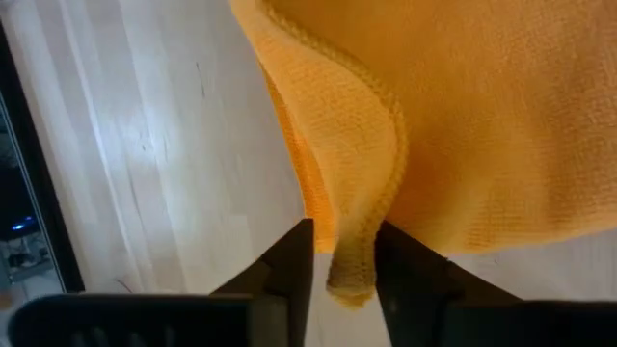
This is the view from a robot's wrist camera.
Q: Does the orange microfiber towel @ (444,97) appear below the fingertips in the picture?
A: no
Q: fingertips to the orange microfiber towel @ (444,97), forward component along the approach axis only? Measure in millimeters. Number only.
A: 30
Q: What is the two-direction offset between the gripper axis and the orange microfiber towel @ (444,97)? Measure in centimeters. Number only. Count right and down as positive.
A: 4.2, -4.3
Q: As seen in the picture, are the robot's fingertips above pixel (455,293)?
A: yes
